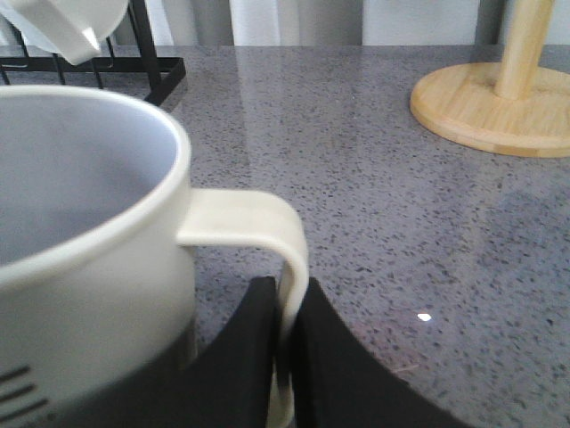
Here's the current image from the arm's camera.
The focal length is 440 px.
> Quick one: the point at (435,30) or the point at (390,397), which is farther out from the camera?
the point at (435,30)
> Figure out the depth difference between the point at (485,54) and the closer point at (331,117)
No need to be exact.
about 9 cm
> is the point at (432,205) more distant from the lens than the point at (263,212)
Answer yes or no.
yes
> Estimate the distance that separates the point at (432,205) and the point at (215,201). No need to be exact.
about 16 cm
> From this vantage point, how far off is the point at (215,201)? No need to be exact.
about 10 cm
